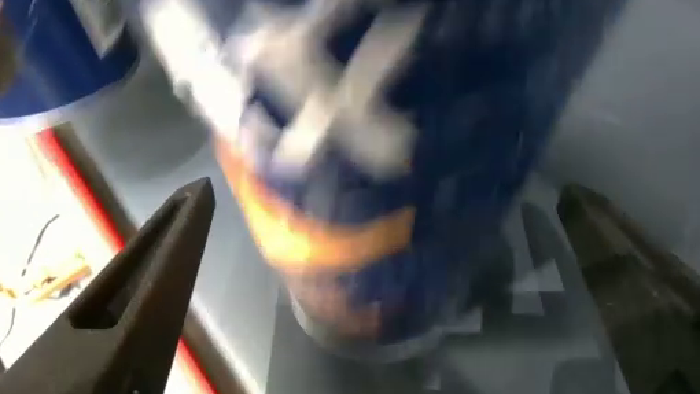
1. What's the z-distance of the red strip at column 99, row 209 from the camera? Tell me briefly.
That's 191 millimeters.
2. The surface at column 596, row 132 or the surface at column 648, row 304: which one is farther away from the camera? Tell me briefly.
The surface at column 596, row 132 is the farther one.
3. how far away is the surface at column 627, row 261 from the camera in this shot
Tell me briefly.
I'd estimate 89 millimeters.
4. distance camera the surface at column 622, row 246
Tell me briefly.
I'd say 92 millimeters.
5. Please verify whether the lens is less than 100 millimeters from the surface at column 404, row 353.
Nope
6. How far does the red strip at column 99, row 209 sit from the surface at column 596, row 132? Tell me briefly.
Around 221 millimeters, point to point.
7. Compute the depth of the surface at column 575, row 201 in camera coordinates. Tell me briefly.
Its depth is about 109 millimeters.
